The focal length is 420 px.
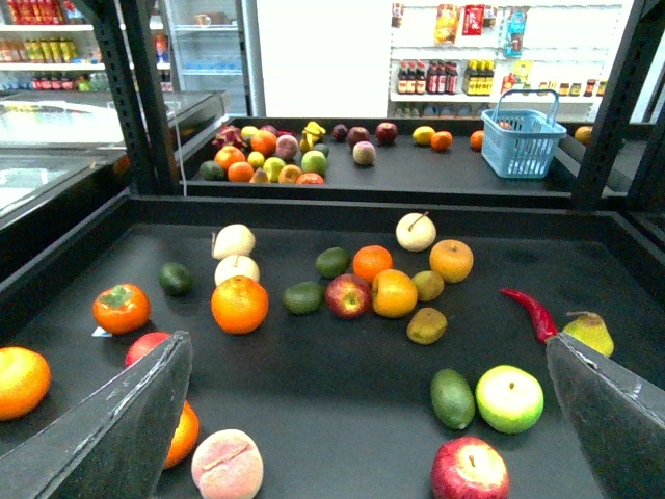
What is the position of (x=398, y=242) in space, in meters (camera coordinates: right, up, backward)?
(0.165, 0.030, -1.036)

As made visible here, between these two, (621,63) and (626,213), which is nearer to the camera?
(621,63)

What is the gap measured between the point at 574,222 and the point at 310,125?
122.1cm

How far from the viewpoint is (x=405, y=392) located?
24.51 inches

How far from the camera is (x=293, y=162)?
1.633 meters

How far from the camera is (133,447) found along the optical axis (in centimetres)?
7.5

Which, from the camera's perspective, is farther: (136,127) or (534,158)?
(534,158)

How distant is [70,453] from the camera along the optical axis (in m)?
0.062

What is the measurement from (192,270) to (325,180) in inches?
27.83

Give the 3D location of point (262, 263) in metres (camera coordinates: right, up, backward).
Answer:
(-0.161, -0.020, -0.950)

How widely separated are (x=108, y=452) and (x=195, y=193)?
123.3 cm

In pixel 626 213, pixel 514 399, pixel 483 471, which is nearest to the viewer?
pixel 483 471

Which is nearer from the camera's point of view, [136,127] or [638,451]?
[638,451]

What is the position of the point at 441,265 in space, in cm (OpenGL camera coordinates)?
(22.8, -2.3, -86.9)

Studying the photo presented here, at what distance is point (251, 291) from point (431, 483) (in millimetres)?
403

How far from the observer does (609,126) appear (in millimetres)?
955

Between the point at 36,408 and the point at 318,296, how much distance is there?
465 mm

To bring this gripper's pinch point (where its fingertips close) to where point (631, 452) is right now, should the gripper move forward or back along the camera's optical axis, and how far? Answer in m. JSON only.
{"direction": "back", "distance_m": 0.024}

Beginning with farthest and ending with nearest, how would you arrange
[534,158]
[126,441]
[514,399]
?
[534,158]
[514,399]
[126,441]

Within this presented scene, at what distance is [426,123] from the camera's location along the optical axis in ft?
6.530

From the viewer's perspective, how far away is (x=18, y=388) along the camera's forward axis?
55.1cm

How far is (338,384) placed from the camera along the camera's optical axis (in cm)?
63.6

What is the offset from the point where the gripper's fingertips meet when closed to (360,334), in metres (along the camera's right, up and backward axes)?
(0.041, -0.118, -0.631)

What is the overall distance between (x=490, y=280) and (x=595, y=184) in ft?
1.395

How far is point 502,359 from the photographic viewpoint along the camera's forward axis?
68.5 centimetres

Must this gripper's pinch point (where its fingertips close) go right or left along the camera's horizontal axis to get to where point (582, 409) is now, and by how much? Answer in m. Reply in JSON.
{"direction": "right", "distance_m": 0.047}

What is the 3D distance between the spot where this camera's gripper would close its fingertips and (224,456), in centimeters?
43.1
